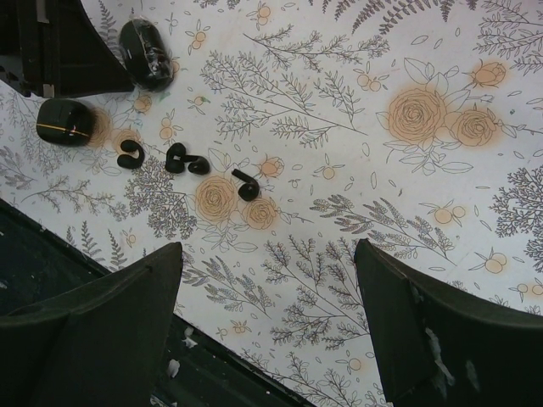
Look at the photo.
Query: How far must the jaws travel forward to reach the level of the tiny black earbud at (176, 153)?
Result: The gripper's remaining advance to be level with the tiny black earbud at (176, 153) is 13.8 cm.
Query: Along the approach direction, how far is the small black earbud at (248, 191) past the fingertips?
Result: Projected onto the approach axis, the distance from the fingertips to the small black earbud at (248, 191) comes to 10.2 cm.
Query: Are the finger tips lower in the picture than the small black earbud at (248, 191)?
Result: Yes.
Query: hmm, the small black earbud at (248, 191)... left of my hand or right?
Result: To reach the small black earbud at (248, 191), the hand has to go left.
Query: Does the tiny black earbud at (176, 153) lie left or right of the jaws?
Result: Aligning the TCP with the tiny black earbud at (176, 153) requires a shift to the left.
